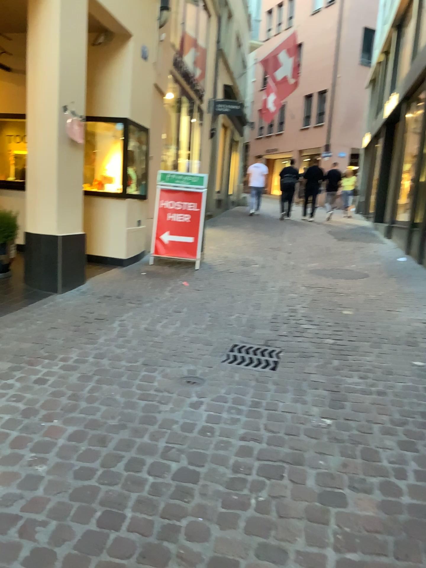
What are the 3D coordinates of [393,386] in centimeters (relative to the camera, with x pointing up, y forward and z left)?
(-63, 276, -105)

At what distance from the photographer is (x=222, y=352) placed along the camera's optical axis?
3.24 meters

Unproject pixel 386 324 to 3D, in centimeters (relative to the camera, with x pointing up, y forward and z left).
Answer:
(-39, 395, -145)

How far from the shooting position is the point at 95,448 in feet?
6.61

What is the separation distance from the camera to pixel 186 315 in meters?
4.01

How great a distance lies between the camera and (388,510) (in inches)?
68.3

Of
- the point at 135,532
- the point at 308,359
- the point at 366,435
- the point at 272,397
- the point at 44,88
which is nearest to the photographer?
the point at 135,532

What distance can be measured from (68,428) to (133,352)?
0.99 m

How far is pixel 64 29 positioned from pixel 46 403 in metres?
3.26

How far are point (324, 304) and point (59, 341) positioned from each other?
248 cm

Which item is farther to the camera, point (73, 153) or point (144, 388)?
point (73, 153)

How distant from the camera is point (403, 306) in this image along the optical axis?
4.50 meters

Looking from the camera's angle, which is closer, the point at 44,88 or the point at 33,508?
the point at 33,508

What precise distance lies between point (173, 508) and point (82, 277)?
331 centimetres

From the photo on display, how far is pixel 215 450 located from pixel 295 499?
1.42ft

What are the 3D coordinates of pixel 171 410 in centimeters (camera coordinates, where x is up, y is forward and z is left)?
(-67, 240, 21)

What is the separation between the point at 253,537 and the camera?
1.59 metres

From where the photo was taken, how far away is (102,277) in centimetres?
496

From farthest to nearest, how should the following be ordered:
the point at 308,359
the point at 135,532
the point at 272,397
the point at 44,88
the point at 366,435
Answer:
the point at 44,88 → the point at 308,359 → the point at 272,397 → the point at 366,435 → the point at 135,532

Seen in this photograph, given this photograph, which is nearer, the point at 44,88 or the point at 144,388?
the point at 144,388

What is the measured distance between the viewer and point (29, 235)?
434cm

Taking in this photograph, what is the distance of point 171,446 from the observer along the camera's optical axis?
2090 millimetres

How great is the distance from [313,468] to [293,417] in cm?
43
